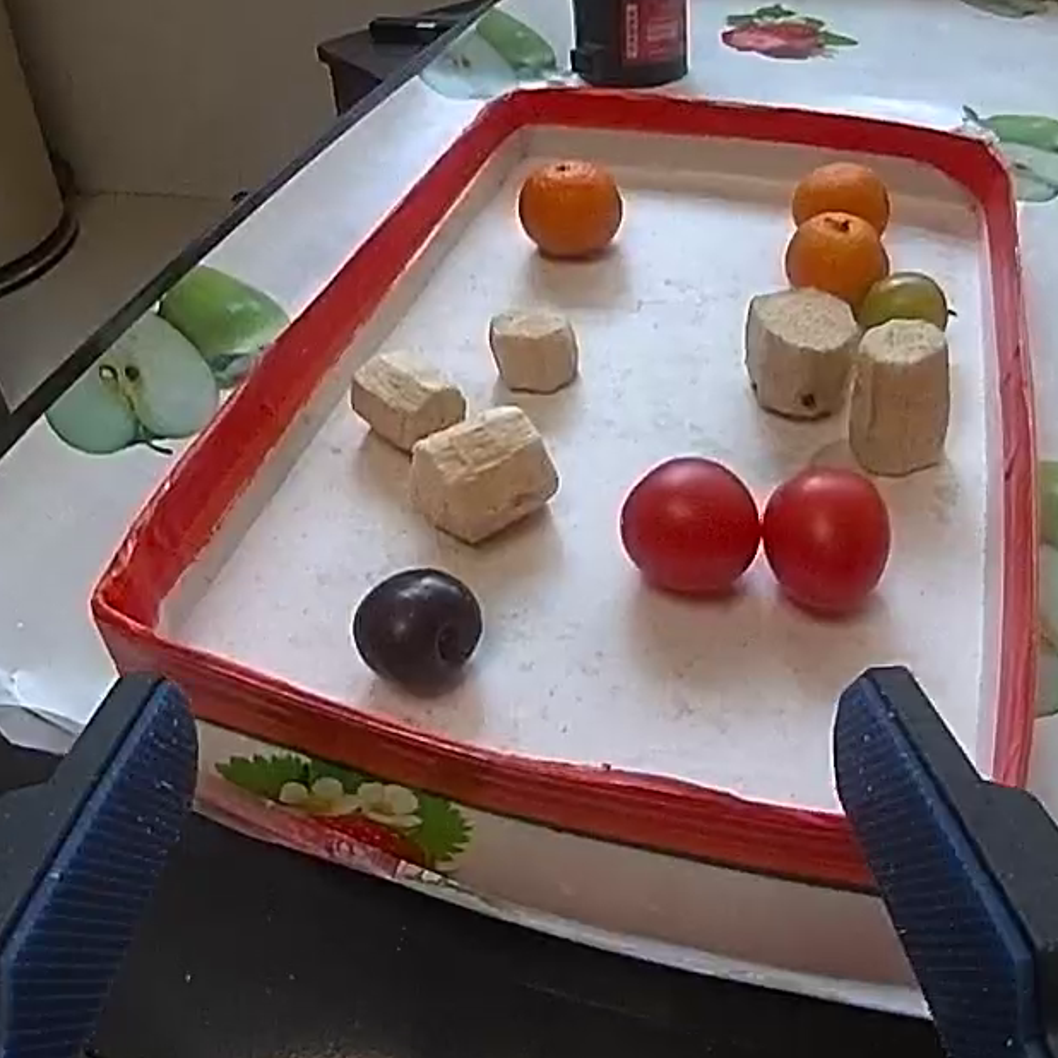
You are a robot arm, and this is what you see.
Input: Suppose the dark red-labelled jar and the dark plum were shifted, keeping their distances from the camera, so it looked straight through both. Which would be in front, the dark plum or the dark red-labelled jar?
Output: The dark plum
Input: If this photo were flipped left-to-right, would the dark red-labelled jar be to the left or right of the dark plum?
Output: Left
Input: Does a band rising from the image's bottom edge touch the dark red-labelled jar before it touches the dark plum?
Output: No
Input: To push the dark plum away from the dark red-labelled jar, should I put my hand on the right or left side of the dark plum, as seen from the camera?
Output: Right
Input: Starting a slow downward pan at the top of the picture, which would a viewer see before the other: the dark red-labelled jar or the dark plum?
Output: The dark red-labelled jar
